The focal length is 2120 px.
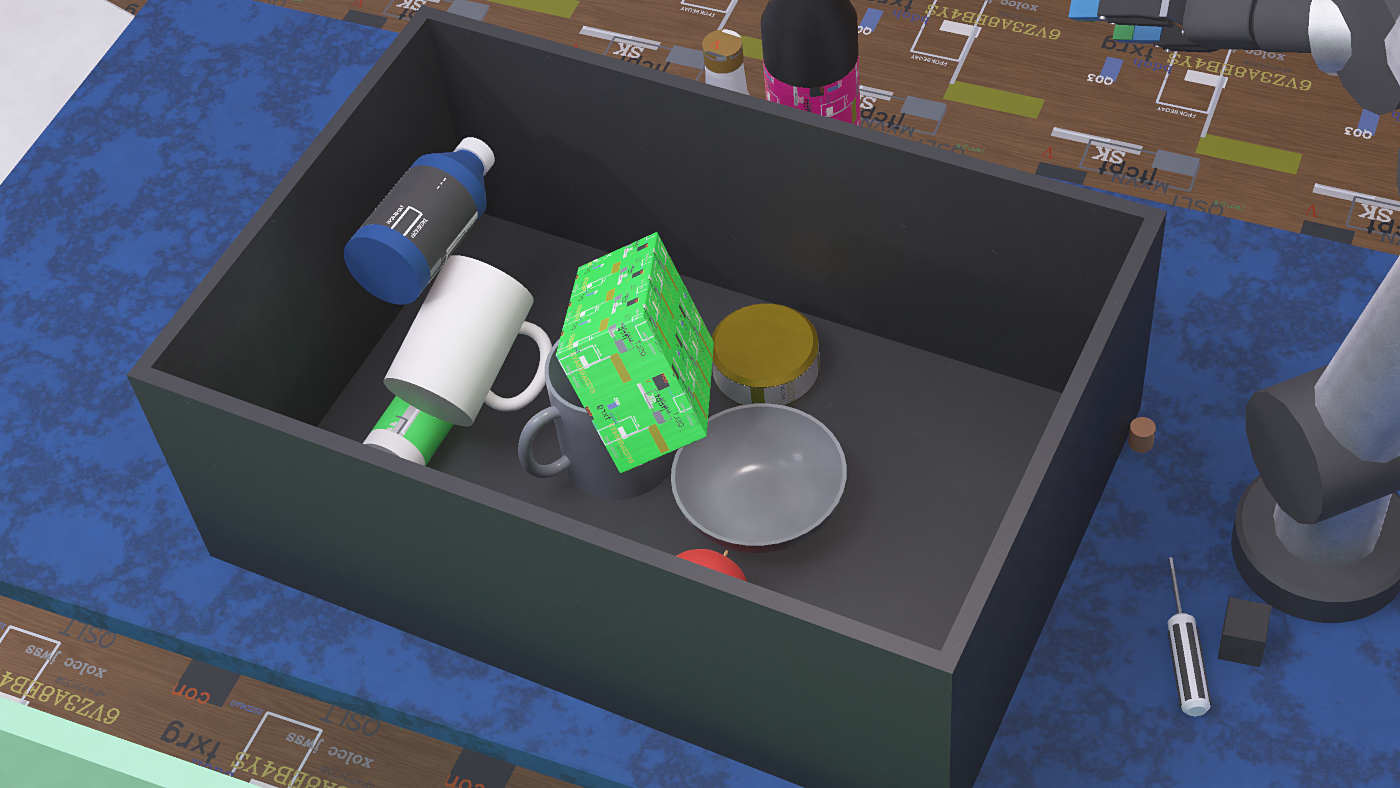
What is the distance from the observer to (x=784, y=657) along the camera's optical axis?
1.33m

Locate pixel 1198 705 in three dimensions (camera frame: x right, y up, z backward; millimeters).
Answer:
(341, -213, -1452)

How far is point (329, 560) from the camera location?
1525 mm

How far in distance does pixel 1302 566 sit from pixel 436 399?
0.63 metres

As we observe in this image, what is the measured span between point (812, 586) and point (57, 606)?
575 millimetres

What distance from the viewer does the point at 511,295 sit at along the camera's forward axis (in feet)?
5.21

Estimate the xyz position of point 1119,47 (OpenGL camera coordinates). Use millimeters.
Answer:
(602, 497, -3049)

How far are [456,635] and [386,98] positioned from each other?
0.42 metres

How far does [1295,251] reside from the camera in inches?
67.71

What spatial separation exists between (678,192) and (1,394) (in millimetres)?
579

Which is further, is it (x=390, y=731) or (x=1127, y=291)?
(x=390, y=731)

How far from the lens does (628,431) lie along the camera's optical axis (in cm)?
139.3

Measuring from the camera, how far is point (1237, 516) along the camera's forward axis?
152.7cm

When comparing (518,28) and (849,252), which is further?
(518,28)

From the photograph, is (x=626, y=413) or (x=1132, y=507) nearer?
(x=626, y=413)

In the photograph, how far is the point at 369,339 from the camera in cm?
171.9

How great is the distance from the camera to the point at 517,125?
1700mm

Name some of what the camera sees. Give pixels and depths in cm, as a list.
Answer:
- mug (465, 343): 156.8 cm
- cap (1141, 434): 159.4 cm
